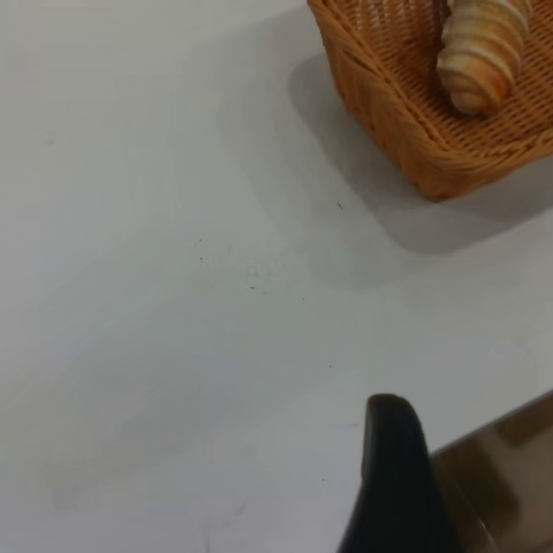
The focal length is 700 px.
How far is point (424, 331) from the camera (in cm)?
46.0
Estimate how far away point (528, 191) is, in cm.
51.1
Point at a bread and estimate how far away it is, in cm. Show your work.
Pixel: (485, 31)
Edges: (444, 47), (522, 61)
Span in the image = sqrt((522 - 444)^2 + (61 - 47)^2) = 79 px
True span: about 5.6 cm
Depth = focal length * true span / span in the image = 700 * 5.6 / 79 = 49.6 cm
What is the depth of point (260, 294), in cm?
47.1
